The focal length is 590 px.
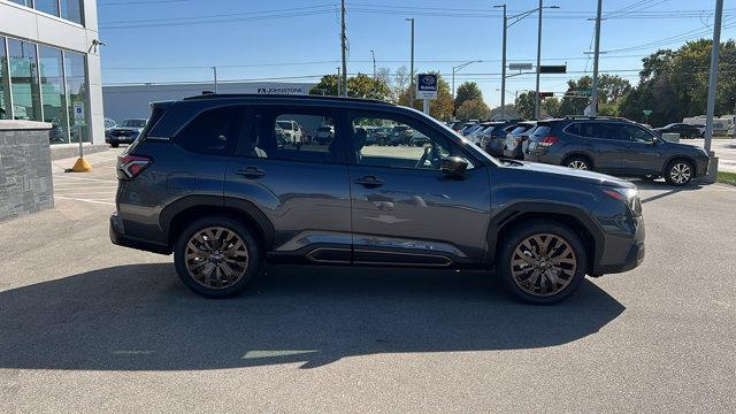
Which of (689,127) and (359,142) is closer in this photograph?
(359,142)

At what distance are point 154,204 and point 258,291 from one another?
4.20 feet

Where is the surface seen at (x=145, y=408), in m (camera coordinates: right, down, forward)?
(-1.31, 1.18, 3.46)

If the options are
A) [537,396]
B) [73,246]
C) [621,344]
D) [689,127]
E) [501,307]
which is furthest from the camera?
[689,127]

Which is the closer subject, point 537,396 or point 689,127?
point 537,396

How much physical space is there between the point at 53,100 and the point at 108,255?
665 inches

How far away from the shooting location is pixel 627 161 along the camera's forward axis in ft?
49.5

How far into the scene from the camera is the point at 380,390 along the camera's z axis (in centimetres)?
372

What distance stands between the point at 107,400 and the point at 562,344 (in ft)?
10.5

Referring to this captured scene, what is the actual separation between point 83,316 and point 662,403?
4.45m

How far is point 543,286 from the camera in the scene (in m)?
5.41

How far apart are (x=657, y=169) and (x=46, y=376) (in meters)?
15.0

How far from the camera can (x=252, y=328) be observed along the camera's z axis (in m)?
4.78

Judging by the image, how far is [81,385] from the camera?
3.74 metres

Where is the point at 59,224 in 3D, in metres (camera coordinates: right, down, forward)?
(-4.80, 0.28, 9.16)

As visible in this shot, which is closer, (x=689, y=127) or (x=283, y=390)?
(x=283, y=390)

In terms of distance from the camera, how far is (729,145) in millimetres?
43188

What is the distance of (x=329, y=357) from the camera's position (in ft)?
13.9

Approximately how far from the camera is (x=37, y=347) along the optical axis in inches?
170

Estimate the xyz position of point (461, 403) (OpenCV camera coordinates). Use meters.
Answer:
(0.57, 1.19, 3.57)

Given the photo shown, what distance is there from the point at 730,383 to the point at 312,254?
3.35m

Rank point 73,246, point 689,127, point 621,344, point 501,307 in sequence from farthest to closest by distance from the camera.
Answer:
point 689,127 > point 73,246 > point 501,307 > point 621,344

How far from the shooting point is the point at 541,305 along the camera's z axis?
5.43 m
